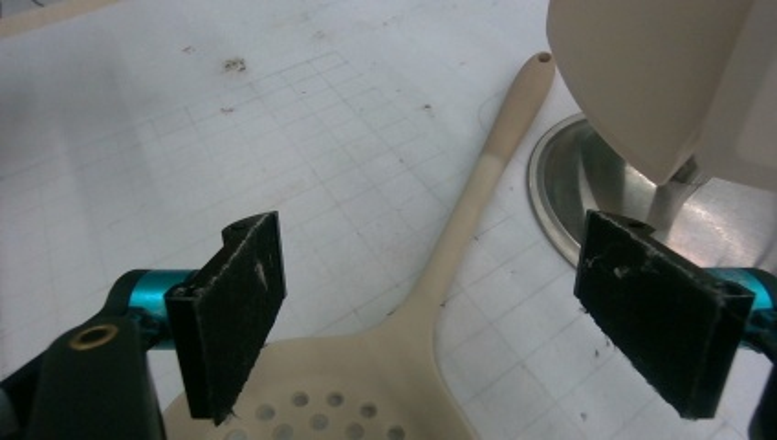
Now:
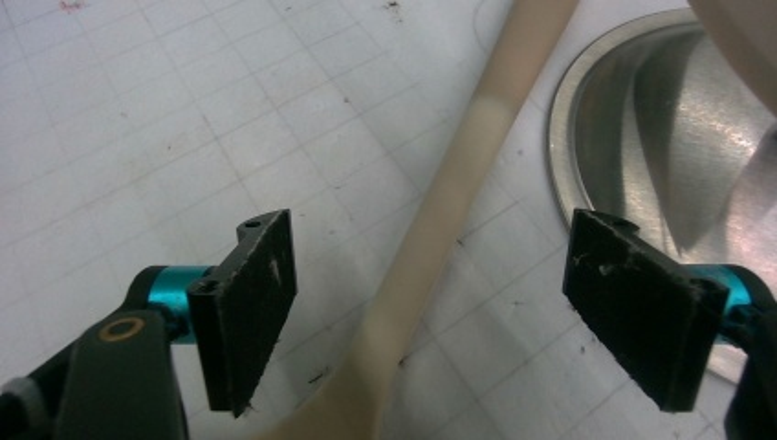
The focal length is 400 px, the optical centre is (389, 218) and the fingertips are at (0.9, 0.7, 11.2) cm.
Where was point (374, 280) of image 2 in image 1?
[422, 260]
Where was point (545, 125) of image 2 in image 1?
[526, 173]
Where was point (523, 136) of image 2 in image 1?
[512, 179]
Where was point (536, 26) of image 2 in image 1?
[515, 115]
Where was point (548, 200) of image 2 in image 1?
[530, 215]
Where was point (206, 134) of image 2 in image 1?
[315, 180]
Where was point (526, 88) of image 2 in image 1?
[512, 150]
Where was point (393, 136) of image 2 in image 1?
[431, 180]
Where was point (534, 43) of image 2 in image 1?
[514, 124]
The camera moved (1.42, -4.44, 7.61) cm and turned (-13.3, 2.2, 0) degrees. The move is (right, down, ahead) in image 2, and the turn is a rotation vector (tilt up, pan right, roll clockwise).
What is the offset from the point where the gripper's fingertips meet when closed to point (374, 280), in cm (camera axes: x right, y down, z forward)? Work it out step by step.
Same point in image 1: (422, 260)
Lens distortion: small
With the camera's turn undone = (422, 260) rotated by (13.3, -2.2, 0) degrees = (407, 167)
Disparity in y = 167 − 280 = -113 px
Pixels from centre = 167 − 218 = -51 px
Depth = (focal length × move down − pixels from centre × move ahead) ÷ disparity = (400 × (-4.44) − (-51) × 7.61) ÷ (-113) = (-1776 − (-388.11)) ÷ (-113) = -1387.89 ÷ (-113) = 12.3 cm
Right of the camera = (x − centre x) × depth ÷ focal length = (374 − 389) × 12.3 ÷ 400 = -0.5 cm
Down from the camera = (y − centre y) × depth ÷ focal length = (280 − 218) × 12.3 ÷ 400 = 1.9 cm
Offset = (right, down, depth) − fingertips = (-0.5, 1.9, 12.3) − (0.9, 0.7, 11.2) = (-1.4, 1.2, 1.1) cm
Between the fingers? maybe
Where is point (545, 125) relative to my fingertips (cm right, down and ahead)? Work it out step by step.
Same point in image 1: (526, 173)
Lens distortion: small
With the camera's turn undone = (526, 173) rotated by (13.3, -2.2, 0) degrees = (516, 76)
Disparity in y = 76 − 125 = -49 px
Pixels from centre = 76 − 218 = -142 px
Depth = (focal length × move down − pixels from centre × move ahead) ÷ disparity = (400 × (-4.44) − (-142) × 7.61) ÷ (-49) = (-1776 − (-1080.62)) ÷ (-49) = -695.38 ÷ (-49) = 14.2 cm
Right of the camera = (x − centre x) × depth ÷ focal length = (545 − 389) × 14.2 ÷ 400 = 5.5 cm
Down from the camera = (y − centre y) × depth ÷ focal length = (125 − 218) × 14.2 ÷ 400 = -3.3 cm
Offset = (right, down, depth) − fingertips = (5.5, -3.3, 14.2) − (0.9, 0.7, 11.2) = (4.6, -4.0, 3.0) cm
Between the fingers? no
